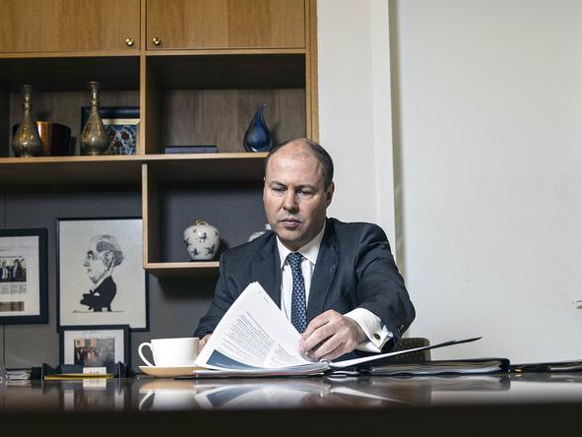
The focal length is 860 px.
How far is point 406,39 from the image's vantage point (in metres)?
3.43

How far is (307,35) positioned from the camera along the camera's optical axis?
3.16 m

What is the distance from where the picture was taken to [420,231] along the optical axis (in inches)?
132

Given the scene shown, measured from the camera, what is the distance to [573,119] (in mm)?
3411

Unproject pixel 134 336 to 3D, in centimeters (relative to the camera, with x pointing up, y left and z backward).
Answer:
(-47, 62, -341)

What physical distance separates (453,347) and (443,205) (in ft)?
1.82

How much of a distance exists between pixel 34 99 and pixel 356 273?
1779 mm

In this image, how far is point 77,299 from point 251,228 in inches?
29.5

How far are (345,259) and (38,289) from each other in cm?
155

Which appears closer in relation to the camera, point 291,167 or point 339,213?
point 291,167

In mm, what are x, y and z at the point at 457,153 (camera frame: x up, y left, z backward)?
(259, -659, -3390)

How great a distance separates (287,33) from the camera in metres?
3.14

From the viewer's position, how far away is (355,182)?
318 centimetres

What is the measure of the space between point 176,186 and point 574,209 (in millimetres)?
1586

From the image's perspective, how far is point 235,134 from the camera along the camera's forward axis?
3473mm

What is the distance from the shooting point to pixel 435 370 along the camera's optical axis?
3.39 ft

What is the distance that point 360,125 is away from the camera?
3211 millimetres

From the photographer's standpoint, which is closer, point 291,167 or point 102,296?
point 291,167

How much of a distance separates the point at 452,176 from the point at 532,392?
3086 mm

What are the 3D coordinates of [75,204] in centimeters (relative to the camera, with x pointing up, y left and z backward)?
(6, 88, -348)

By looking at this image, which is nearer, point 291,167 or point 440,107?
point 291,167
